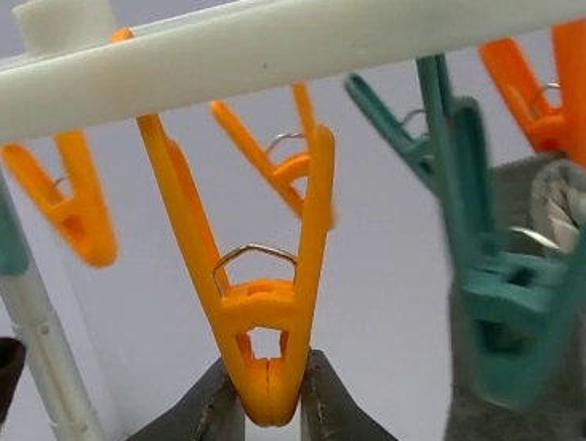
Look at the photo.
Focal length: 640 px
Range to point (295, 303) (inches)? 4.7 in.
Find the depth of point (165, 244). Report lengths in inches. 24.4 in.
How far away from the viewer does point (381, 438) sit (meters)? 0.090 m.
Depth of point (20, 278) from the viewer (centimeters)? 33.5 cm.
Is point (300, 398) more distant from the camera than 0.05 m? Yes.
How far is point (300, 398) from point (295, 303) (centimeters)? 1.8 cm.
